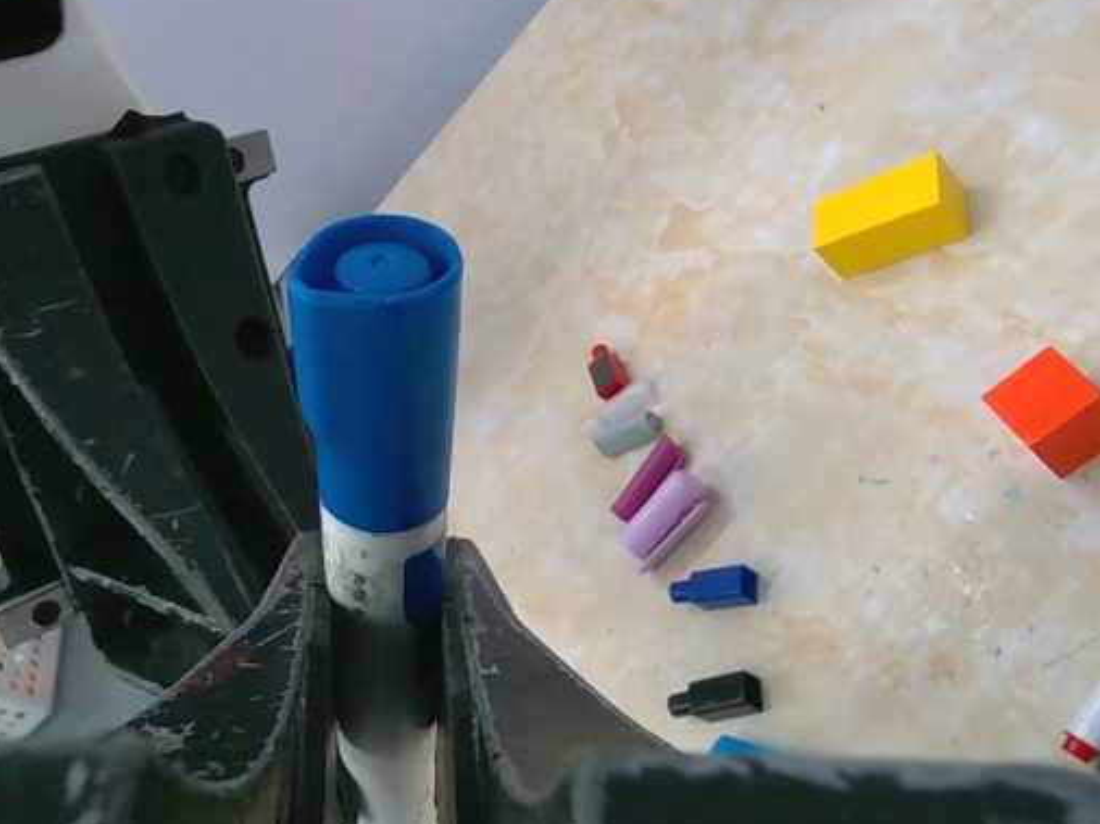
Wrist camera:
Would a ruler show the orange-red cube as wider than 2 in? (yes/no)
no
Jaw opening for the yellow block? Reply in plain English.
The yellow block measures 1.3 in across.
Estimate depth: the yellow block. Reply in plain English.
The z-distance from the camera to the yellow block is 14.0 in.
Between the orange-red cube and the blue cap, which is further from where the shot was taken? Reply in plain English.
Of the blue cap and the orange-red cube, the camera is farther from the orange-red cube.
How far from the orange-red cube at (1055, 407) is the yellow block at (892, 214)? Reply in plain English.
The yellow block and the orange-red cube sit about 4.3 in from each other.
